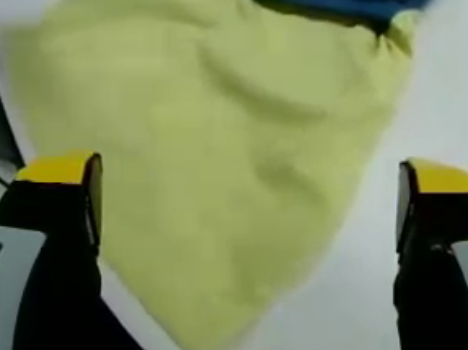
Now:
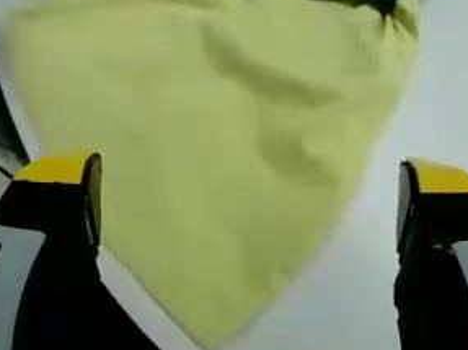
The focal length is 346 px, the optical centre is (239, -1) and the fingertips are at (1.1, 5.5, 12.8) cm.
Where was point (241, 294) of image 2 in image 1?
[233, 306]
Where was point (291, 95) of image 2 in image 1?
[284, 114]
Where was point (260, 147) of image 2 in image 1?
[252, 164]
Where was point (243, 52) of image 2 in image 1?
[238, 72]
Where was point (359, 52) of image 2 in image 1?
[352, 72]
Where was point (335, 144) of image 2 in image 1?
[326, 162]
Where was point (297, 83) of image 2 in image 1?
[290, 103]
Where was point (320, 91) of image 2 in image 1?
[313, 111]
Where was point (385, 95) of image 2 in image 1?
[377, 114]
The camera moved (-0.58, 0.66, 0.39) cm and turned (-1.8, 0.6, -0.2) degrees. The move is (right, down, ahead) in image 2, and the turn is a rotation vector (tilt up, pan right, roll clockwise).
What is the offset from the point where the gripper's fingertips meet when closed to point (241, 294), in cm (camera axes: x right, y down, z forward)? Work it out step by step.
In image 1: (233, 306)
Lens distortion: too large to triangulate
Depth by eye ~ 11.3 cm
Right of the camera ~ 0.1 cm
Down from the camera ~ 13.2 cm
From the fingertips = (right, down, depth) - fingertips = (0.1, 13.2, 11.3) - (1.1, 5.5, 12.8) = (-1.0, 7.7, -1.5) cm
Would closing now pinch that exact spot? no
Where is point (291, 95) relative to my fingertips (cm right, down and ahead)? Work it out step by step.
In image 1: (284, 114)
Lens distortion: small
Without the rotation = (284, 114) rotated by (1.8, -0.6, 0.2) degrees = (280, 102)
Parallax in x = 280 - 291 = -11 px
Pixels from centre = 280 - 239 = 41 px
Depth = (focal length * move right - pixels from centre * move ahead) / parallax = (346 * (-0.58) - 41 * 0.39) / (-11) = (-200.68 - 15.99) / (-11) = -216.67 / (-11) = 19.7 cm
Right of the camera = (x - centre x) * depth / focal length = (291 - 239) * 19.7 / 346 = 3.0 cm
Down from the camera = (y - centre y) * depth / focal length = (95 - (-1)) * 19.7 / 346 = 5.5 cm
From the fingertips = (right, down, depth) - fingertips = (3.0, 5.5, 19.7) - (1.1, 5.5, 12.8) = (1.9, 0.0, 6.9) cm
Would closing now pinch that exact spot? no
